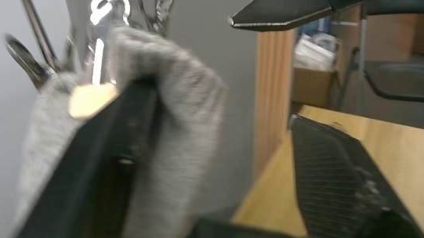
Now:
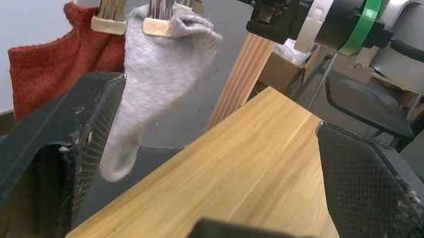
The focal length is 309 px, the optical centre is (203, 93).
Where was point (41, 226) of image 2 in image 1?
on the gripper
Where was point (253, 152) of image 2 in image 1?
hidden
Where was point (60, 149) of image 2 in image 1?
on the gripper
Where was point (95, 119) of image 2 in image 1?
on the gripper
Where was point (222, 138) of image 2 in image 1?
[274, 186]
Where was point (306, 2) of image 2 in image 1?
moved
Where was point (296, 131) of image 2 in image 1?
hidden
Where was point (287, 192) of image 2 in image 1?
hidden
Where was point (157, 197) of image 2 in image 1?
out of view
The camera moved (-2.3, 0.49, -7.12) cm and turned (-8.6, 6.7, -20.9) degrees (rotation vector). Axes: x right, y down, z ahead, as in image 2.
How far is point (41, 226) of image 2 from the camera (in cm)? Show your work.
Match in image 1: it moves with the camera, so can't triangulate
Estimated depth ≈ 6.4 cm
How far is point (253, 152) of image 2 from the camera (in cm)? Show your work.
Match in image 1: hidden, so can't triangulate
Estimated depth ≈ 44.5 cm
